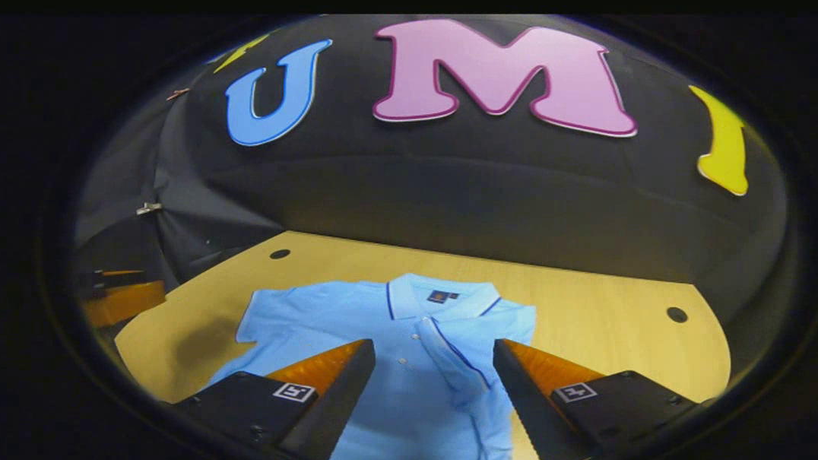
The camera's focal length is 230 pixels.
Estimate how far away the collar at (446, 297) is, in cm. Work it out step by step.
Physical size ≈ 17.8 cm
Opposite edges: (387, 296), (499, 298)
Apparent size = √((499 - 387)² + (298 - 296)²) = 112 px
Depth = focal length · physical size / apparent size = 230 · 17.8 / 112 = 36.6 cm
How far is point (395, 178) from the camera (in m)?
0.368
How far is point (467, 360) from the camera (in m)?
0.247
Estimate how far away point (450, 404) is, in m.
0.195
